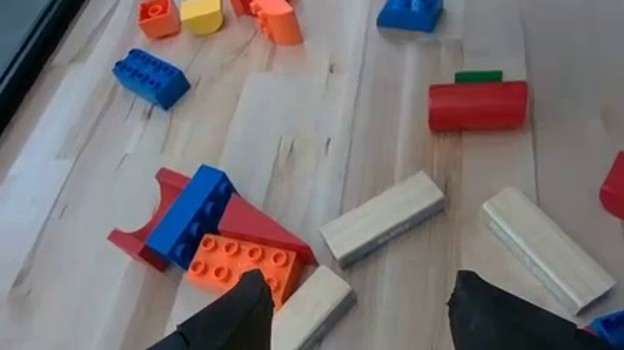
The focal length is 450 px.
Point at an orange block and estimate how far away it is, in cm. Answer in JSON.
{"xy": [226, 256], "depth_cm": 27.2}
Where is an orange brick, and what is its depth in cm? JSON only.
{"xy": [159, 13], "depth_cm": 41.7}
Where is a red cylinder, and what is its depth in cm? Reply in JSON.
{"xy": [471, 105], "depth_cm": 28.7}
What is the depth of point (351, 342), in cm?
25.1
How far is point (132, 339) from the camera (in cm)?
27.9
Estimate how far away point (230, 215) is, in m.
0.28
